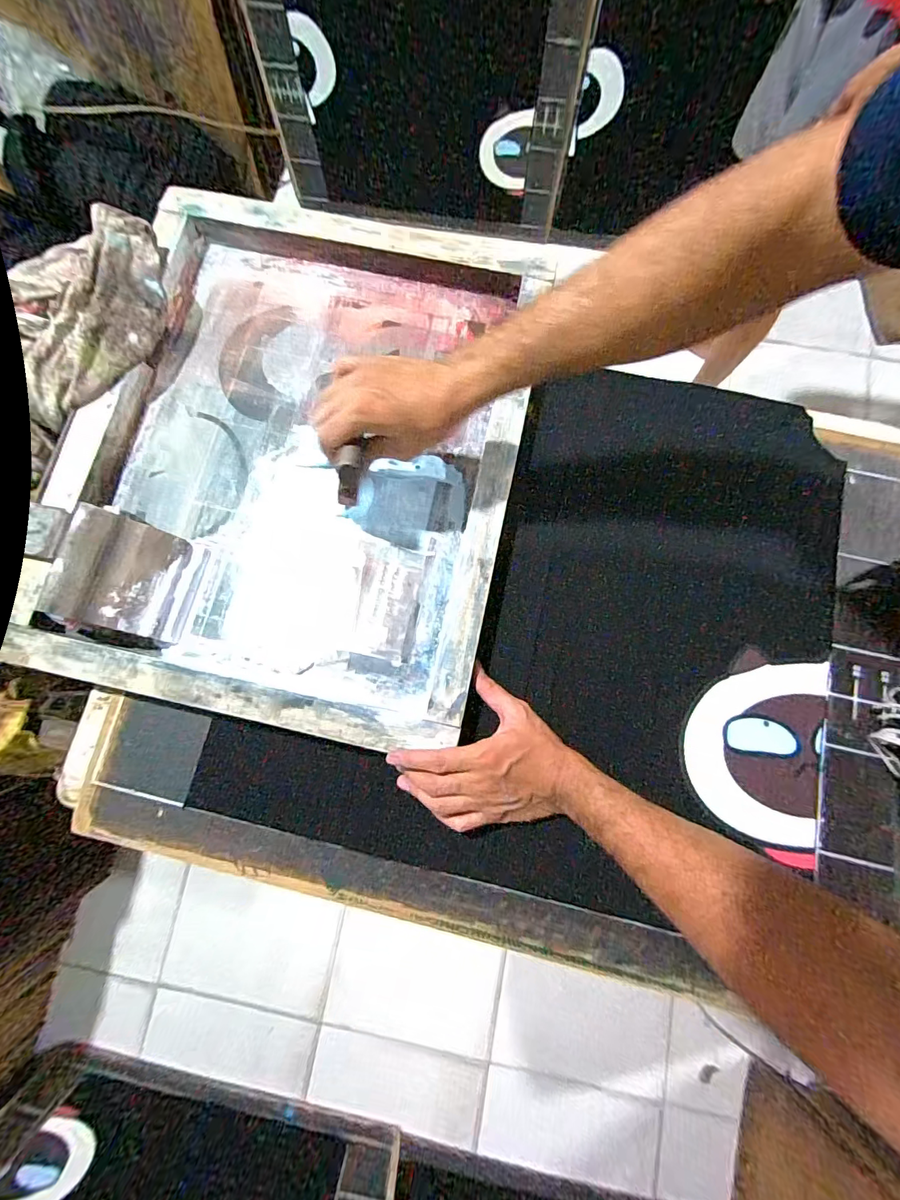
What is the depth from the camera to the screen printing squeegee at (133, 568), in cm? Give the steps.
Edge pixels: (53, 561), (193, 607)
True size across the view ≈ 14.5 cm
Apparent size = √((193 − 53)² + (607 − 561)²) = 147 px
Focal length ≈ 460 px
Depth = focal length × true size / apparent size = 460 × 14.5 / 147 = 45.4 cm
